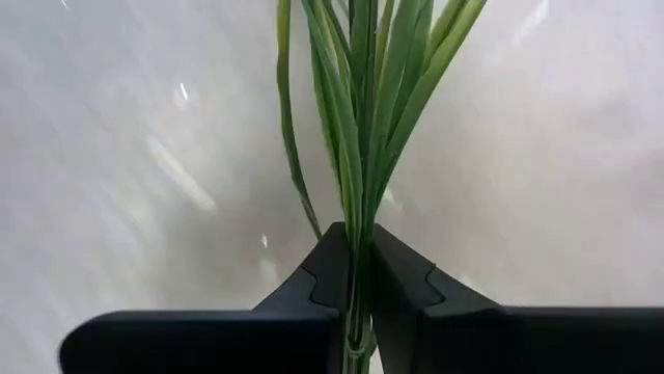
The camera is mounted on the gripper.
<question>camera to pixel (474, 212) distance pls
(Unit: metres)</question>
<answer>0.145 m</answer>
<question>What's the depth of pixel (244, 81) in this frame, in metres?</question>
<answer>0.144 m</answer>
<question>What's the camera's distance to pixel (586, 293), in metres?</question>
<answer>0.145 m</answer>
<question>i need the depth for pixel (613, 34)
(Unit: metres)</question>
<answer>0.148 m</answer>
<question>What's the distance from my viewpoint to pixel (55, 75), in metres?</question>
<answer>0.143 m</answer>
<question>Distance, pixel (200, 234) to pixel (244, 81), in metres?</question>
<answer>0.067 m</answer>
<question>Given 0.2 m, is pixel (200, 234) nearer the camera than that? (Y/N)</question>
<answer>Y</answer>
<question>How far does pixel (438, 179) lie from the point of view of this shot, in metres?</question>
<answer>0.145 m</answer>
